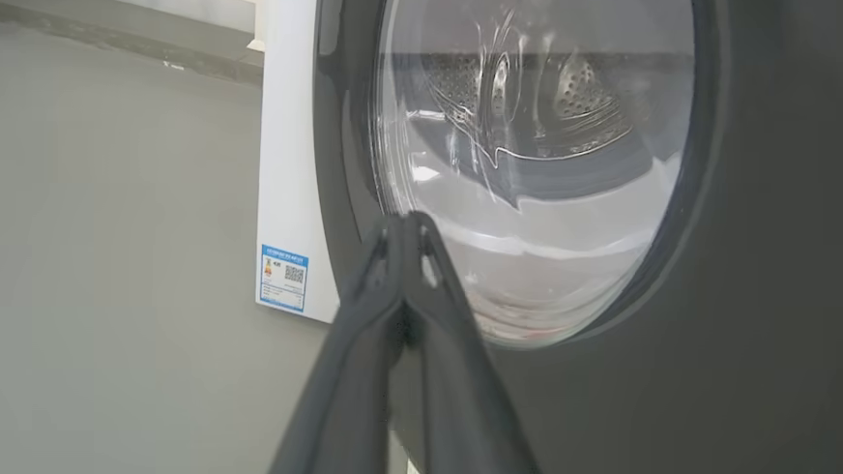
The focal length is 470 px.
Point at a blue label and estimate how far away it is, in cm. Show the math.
Pixel: (283, 279)
Opposite edges: (258, 274), (307, 283)
Size in pixels = sqrt((307 - 258)**2 + (283 - 274)**2) = 50 px
Actual size ~ 7.5 cm
Distance from the camera = focal length * actual size / size in pixels = 470 * 7.5 / 50 = 70.5 cm
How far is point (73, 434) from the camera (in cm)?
47.3
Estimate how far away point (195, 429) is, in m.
0.51
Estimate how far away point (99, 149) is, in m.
0.83
